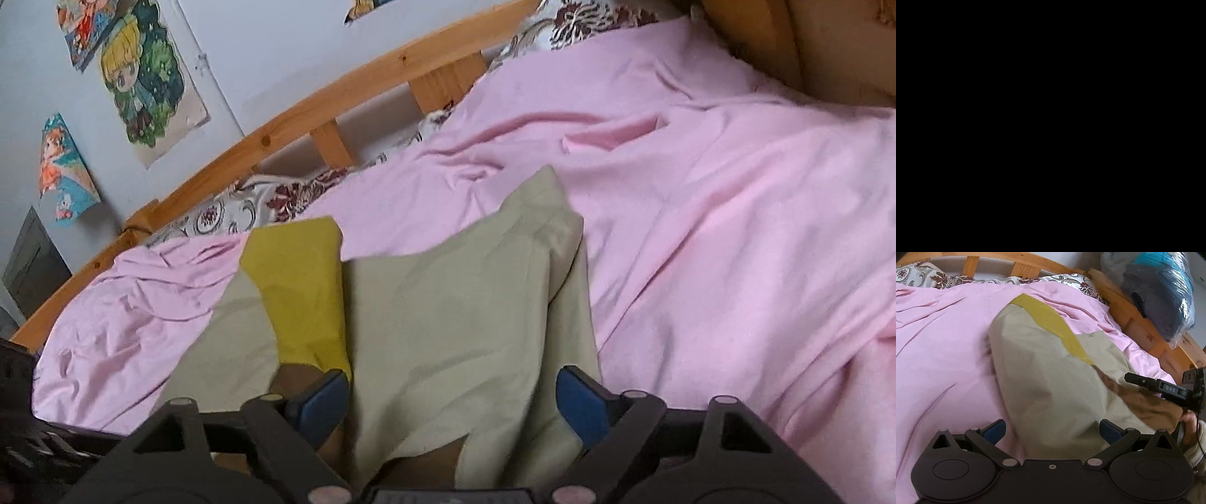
depth of the pink bed sheet at (x=944, y=339) (cm) = 19
camera-to-spot at (x=1037, y=296) distance (cm) = 37
the spot at (x=1111, y=433) range from camera (cm) = 11
farther of the spot at (x=970, y=349) and the spot at (x=1095, y=305) = spot at (x=1095, y=305)
nearest to cam (the spot at (x=1157, y=320)|the spot at (x=978, y=406)) = spot at (x=978, y=406)
estimated depth of the spot at (x=1138, y=293) (cm) = 35
estimated 3D distance, the pink bed sheet at (x=944, y=339) to the spot at (x=970, y=349) (cm) = 6
